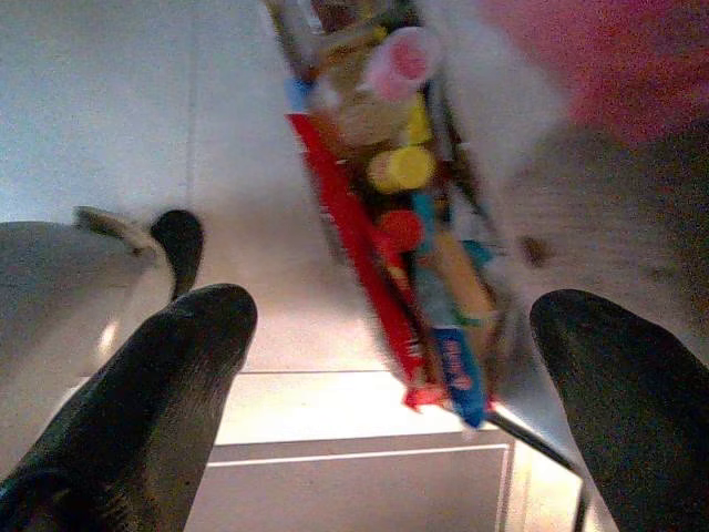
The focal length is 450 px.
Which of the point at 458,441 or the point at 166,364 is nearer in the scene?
the point at 166,364

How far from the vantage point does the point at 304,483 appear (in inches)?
29.35

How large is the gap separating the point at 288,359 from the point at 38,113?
0.452 m

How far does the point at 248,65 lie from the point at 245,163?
4.83 inches

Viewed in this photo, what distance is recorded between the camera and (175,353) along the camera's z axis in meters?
0.069

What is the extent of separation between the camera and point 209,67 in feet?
1.835

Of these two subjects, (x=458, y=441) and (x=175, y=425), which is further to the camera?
(x=458, y=441)

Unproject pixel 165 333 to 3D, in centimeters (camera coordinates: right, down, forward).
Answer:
(-3.1, 1.2, 7.2)

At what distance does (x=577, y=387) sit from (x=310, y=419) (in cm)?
69.4

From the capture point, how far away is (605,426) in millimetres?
77

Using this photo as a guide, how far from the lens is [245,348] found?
96 mm

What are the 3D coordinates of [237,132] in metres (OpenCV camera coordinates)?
(-0.150, -0.164, 0.574)

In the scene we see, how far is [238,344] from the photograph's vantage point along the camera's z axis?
89 mm

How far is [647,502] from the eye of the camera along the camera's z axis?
67mm

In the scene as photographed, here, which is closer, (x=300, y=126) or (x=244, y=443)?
(x=300, y=126)

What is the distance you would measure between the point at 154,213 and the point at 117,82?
6.40 inches

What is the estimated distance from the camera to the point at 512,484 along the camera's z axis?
0.824 metres
